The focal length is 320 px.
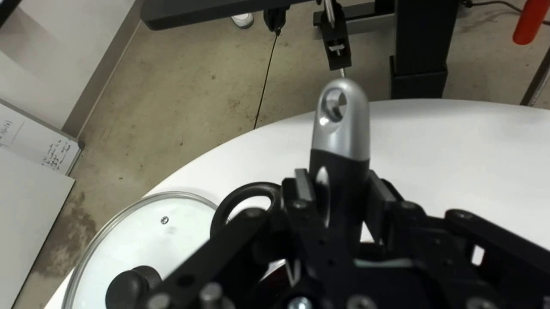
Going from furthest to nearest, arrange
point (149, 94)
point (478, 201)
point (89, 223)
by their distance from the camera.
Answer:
point (149, 94), point (89, 223), point (478, 201)

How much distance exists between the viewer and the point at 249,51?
1.557 m

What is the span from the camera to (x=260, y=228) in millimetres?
110

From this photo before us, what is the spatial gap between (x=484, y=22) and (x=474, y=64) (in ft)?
0.679

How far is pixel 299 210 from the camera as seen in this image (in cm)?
12.3

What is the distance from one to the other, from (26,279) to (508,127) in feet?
6.120

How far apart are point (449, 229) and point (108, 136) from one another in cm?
182.8

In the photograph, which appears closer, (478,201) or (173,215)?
(478,201)

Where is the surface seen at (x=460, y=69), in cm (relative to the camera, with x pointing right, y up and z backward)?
(69.3, 31.7, -117.1)

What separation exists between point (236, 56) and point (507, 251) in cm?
158.2

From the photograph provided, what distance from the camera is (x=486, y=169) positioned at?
1.063 ft

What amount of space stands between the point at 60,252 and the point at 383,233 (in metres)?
1.728

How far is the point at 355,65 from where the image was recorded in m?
1.288

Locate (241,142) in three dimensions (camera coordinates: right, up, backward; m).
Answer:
(-0.044, 0.016, -0.423)

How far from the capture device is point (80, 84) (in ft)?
5.941

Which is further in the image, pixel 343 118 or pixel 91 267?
pixel 91 267

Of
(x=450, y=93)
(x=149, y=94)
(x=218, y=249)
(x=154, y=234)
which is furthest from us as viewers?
(x=149, y=94)

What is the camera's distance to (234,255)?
3.75 inches

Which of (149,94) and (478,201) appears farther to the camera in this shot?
(149,94)

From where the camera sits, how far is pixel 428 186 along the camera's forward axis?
33.6cm

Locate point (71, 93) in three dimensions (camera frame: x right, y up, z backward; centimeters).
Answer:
(-113.5, 34.3, -176.8)

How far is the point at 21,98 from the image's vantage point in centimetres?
154.0

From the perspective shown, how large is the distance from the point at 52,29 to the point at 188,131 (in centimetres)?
95.0
